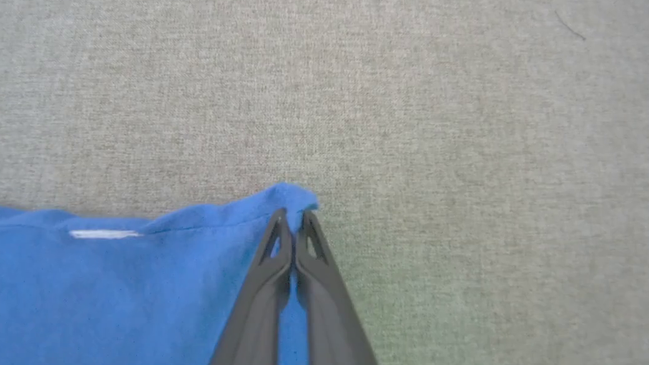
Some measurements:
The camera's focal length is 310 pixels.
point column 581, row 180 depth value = 6.1 inches
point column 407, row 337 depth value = 5.0 inches
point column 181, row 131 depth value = 5.2 inches
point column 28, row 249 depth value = 4.2 inches
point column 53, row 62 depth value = 5.2 inches
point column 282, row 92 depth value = 5.6 inches
